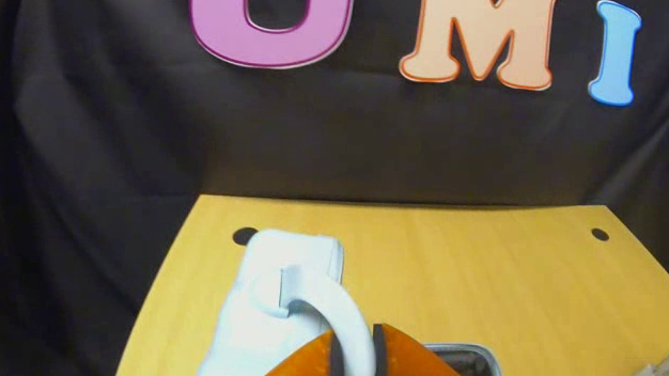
Give an estimate of the distance between the surface at (361, 135) and the surface at (471, 112). I need it in inches. 8.7 in
How far away from the viewer does the light wooden table seen at (450, 275) sit in inches? 22.3 in
Is distance camera to the surface at (403, 146) smaller than 60 in? yes
From the camera, how far is the surface at (606, 296) in inches? 19.4 in
For this image, determine the depth of the surface at (92, 79). I need it in inches. 20.5 in
How long would a straight line from the surface at (341, 84) to the light wooden table seen at (450, 275) be in inches? 16.8 in
